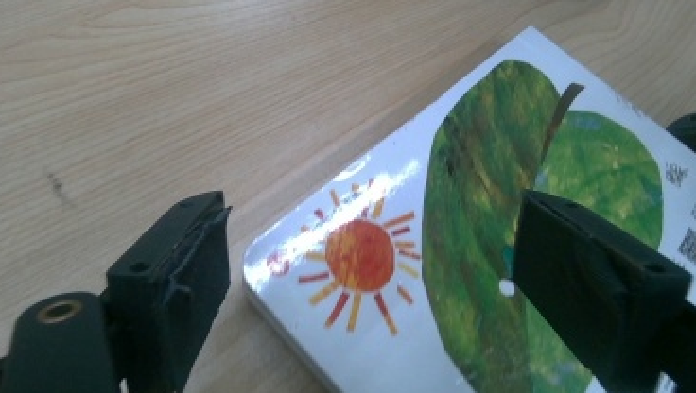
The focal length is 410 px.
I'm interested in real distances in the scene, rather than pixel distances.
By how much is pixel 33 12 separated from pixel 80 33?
21 mm

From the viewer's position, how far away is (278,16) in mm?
189

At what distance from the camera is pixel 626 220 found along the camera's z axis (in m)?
0.159

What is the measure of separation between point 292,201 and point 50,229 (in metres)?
0.081

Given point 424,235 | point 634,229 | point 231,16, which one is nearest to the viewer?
point 424,235

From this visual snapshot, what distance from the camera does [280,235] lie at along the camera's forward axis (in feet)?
0.382

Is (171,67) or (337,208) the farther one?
(171,67)

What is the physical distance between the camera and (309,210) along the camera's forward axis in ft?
0.403

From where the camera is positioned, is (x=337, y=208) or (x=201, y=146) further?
(x=201, y=146)

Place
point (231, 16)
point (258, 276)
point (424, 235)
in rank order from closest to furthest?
point (258, 276) → point (424, 235) → point (231, 16)

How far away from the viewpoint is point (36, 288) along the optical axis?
0.121 metres

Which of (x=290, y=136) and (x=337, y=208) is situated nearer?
(x=337, y=208)

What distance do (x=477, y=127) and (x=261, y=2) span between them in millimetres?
115

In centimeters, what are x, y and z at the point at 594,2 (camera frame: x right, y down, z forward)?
(14.6, -11.5, 24.7)

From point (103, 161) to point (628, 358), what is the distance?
156mm

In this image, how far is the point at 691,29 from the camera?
0.842ft

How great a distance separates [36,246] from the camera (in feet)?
0.412

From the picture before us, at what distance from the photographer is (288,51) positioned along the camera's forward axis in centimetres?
18.1

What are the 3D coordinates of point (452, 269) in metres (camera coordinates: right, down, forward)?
(0.034, 0.023, 0.134)

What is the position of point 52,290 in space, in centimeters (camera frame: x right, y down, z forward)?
(-9.1, 2.9, 12.2)

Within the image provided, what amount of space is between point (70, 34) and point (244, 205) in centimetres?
10.3

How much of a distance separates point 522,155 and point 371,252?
77 millimetres

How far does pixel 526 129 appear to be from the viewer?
0.168 meters
